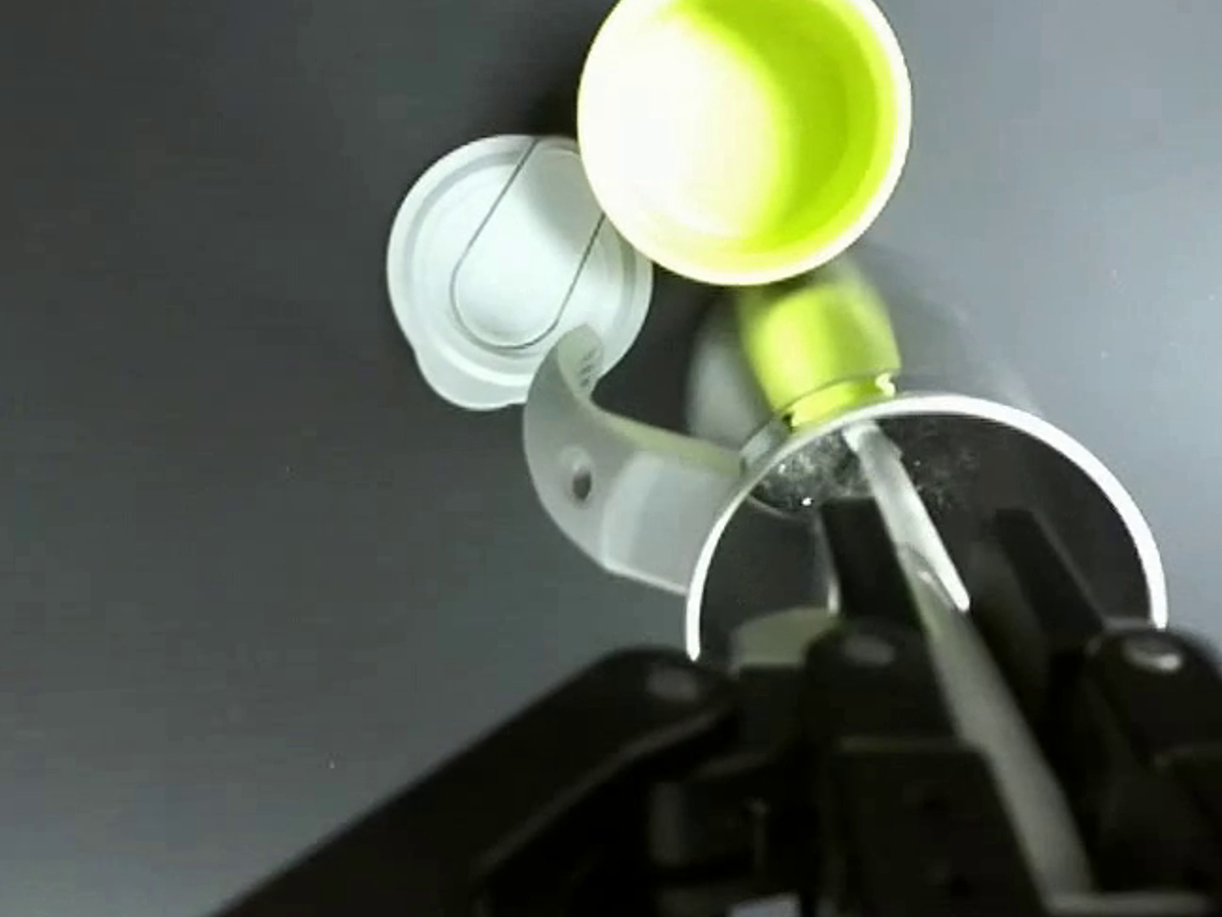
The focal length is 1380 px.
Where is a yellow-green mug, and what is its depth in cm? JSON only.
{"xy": [742, 83], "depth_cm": 43.2}
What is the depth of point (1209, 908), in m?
0.096
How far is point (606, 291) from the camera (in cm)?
44.9
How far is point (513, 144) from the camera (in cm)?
44.2
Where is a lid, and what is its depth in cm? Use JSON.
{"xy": [515, 268], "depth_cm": 44.9}
